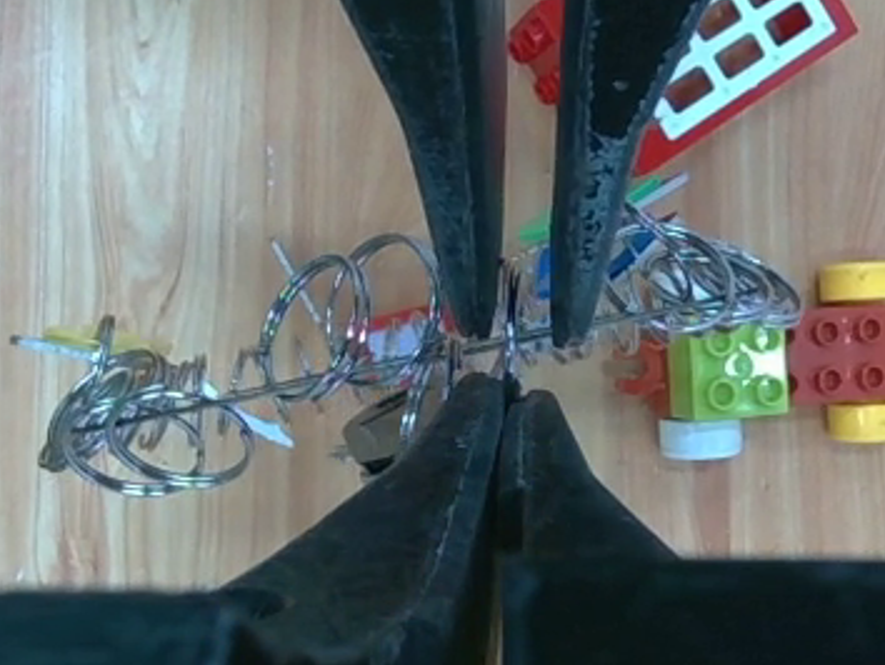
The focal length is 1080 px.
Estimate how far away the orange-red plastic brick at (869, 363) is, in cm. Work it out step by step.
Actual size ≈ 3.1 cm
Endpoints: (866, 306), (872, 401)
Apparent size = √((872 − 866)² + (401 − 306)²) = 95 px
Depth = focal length × actual size ÷ apparent size = 1080 × 3.1 ÷ 95 = 35.2 cm
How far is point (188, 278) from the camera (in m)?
0.328
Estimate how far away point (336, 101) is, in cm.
34.3
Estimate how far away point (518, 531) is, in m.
0.093
